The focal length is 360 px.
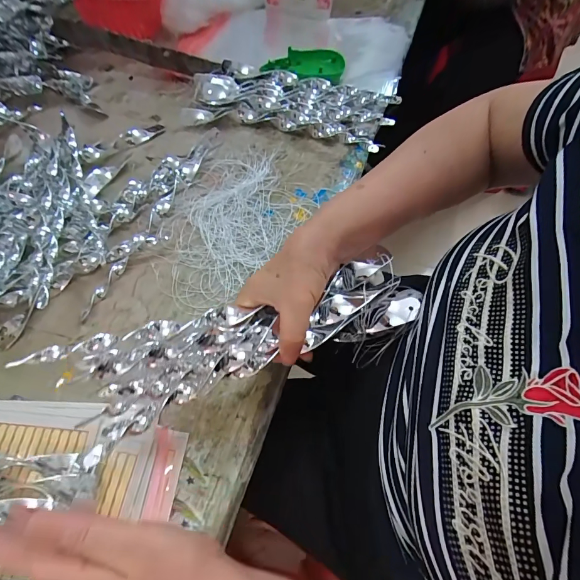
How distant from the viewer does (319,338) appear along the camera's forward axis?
32.2 cm

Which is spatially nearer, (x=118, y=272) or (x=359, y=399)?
(x=359, y=399)

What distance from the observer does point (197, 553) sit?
215mm

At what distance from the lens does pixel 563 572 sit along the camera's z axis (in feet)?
0.441

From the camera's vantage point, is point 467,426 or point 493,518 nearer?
point 493,518

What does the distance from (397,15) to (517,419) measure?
85.4 centimetres

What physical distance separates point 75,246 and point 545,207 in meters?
0.491

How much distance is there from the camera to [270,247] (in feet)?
1.497

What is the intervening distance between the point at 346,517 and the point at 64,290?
0.401 metres

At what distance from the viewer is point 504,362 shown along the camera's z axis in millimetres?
208

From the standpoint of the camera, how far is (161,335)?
0.287m

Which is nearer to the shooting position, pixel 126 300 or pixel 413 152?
pixel 413 152

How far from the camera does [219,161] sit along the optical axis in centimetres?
53.6

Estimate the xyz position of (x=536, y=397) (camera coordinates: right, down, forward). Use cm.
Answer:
(12.9, 5.6, 18.9)

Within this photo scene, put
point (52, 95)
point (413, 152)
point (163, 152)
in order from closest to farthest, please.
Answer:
point (413, 152), point (163, 152), point (52, 95)

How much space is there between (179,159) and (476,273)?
44.0cm

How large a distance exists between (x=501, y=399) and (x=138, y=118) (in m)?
0.640

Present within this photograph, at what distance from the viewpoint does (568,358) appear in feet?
0.614

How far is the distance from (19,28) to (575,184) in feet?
2.743

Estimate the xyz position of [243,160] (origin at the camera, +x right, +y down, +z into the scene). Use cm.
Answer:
(-6.9, -19.3, 53.5)

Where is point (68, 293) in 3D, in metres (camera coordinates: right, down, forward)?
(-0.266, 0.004, 0.422)

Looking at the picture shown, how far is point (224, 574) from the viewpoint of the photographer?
21.5cm

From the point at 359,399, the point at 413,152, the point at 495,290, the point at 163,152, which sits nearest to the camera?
the point at 495,290
